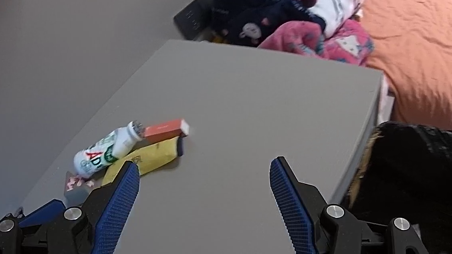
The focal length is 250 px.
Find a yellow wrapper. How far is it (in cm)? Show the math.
Pixel: (149, 158)
Edge pixels: (136, 149), (145, 173)
Apparent size = √((145 - 136)² + (173 - 149)²) = 26 px
Real size ≈ 3.5 cm
Depth = focal length · real size / apparent size = 250 · 3.5 / 26 = 33.7 cm
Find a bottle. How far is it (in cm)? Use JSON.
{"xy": [118, 144], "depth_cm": 35.2}
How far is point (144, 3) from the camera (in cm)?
54.2
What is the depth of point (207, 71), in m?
0.437
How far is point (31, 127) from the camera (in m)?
0.433
